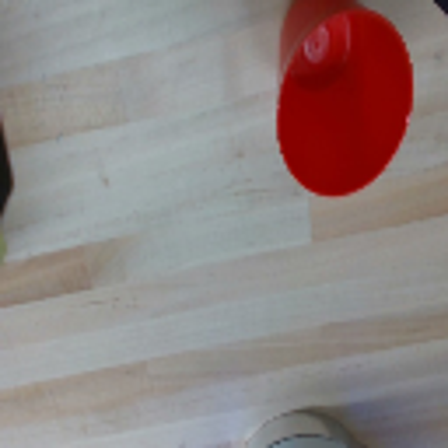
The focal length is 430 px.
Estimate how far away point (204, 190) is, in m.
0.354
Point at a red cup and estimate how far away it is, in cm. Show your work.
Location: (344, 99)
Edges: (281, 98), (411, 98)
Size in pixels = 411 - 281 = 130 px
Physical size ≈ 8.6 cm
Depth = focal length * physical size / size in pixels = 430 * 8.6 / 130 = 28.4 cm
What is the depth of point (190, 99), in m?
0.324
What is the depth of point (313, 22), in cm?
23.2
